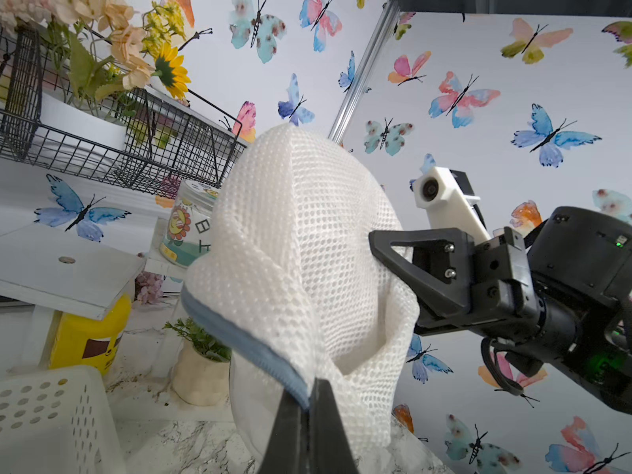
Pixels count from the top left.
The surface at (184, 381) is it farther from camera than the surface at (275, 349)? yes
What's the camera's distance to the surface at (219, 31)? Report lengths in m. roughly 0.514 metres
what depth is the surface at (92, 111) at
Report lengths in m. roughly 0.310 metres
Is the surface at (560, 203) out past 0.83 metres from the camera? no
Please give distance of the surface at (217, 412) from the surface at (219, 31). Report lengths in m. roughly 0.647 metres
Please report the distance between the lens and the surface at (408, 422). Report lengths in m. roughly 0.693 metres
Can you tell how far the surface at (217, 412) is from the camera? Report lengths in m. roughly 0.417 metres
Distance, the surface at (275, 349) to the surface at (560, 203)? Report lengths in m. roughly 0.735 metres
